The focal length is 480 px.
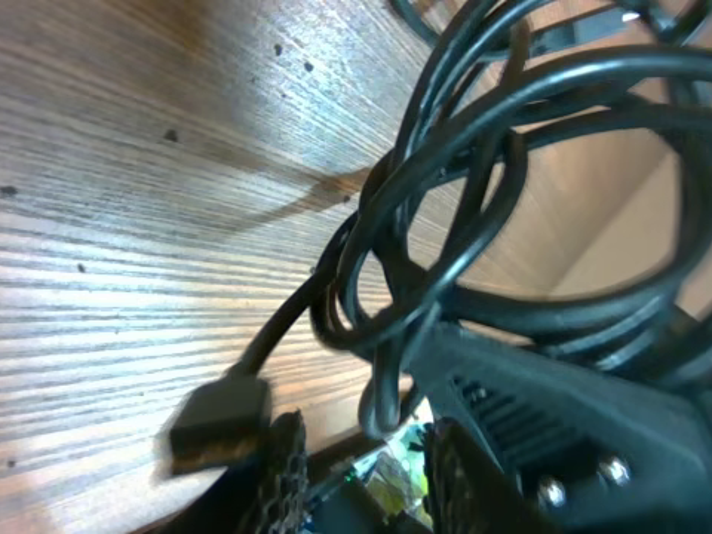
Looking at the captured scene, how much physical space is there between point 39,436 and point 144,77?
147 millimetres

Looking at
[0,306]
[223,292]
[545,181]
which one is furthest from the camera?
[545,181]

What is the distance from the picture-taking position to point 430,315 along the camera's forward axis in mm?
118

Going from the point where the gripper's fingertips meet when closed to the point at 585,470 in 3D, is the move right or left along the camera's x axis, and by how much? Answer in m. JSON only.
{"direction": "right", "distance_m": 0.059}

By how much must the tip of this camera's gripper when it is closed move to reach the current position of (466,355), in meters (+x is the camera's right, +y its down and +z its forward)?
(0.025, -0.012, 0.026)

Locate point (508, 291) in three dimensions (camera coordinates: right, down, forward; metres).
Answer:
(0.196, 0.032, 0.614)

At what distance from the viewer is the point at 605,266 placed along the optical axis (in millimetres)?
812

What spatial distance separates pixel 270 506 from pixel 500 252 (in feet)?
1.41

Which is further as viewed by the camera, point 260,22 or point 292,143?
point 292,143

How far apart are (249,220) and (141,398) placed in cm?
9.8

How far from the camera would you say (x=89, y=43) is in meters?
0.11

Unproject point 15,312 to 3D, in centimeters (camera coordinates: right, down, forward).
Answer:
(-10.1, 1.3, 14.6)

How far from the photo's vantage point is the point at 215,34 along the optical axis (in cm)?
13.2

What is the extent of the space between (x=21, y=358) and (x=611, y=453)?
0.586 ft

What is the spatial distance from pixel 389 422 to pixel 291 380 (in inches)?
8.02

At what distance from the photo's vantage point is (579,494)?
127 millimetres

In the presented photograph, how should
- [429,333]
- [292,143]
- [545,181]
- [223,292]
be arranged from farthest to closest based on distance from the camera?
1. [545,181]
2. [223,292]
3. [292,143]
4. [429,333]

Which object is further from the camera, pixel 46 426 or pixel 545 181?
pixel 545 181

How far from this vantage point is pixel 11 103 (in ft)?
0.36

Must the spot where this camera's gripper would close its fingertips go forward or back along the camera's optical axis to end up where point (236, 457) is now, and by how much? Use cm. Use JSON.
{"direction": "back", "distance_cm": 2.1}

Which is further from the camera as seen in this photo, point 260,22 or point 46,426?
point 46,426

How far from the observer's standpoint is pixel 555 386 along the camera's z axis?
4.65 inches

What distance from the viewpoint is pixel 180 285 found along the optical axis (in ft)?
0.61

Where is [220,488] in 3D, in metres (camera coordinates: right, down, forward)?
(-0.018, 0.030, 0.065)

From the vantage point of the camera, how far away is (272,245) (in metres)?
0.21

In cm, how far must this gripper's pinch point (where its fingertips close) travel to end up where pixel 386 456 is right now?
50.4

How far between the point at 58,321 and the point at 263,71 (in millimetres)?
104
